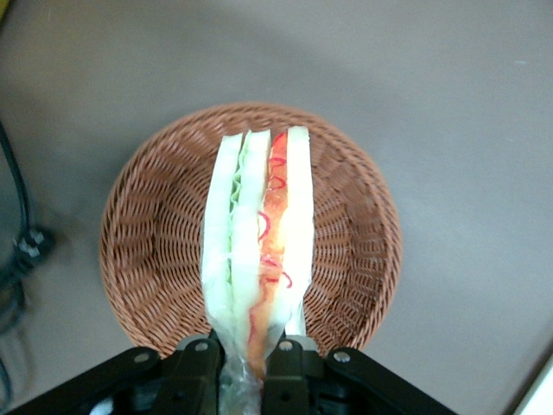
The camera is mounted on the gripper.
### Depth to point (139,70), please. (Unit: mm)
356

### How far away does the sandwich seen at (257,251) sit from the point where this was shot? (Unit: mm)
133

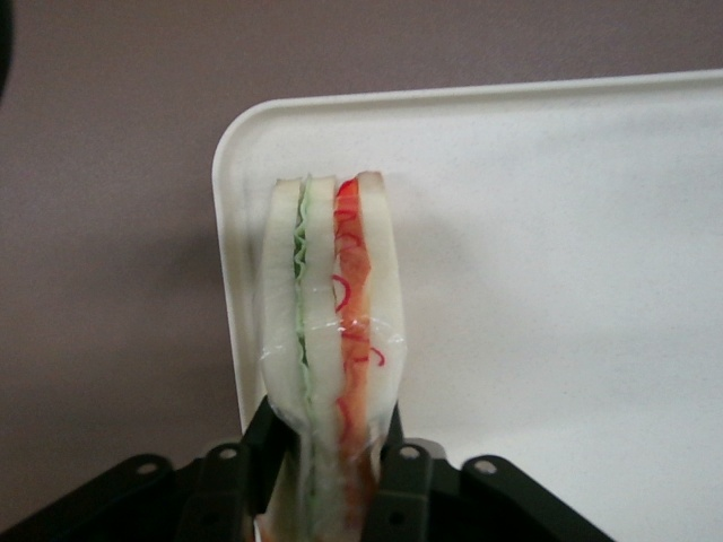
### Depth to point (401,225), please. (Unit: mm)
207

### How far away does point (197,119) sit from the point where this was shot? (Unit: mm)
206

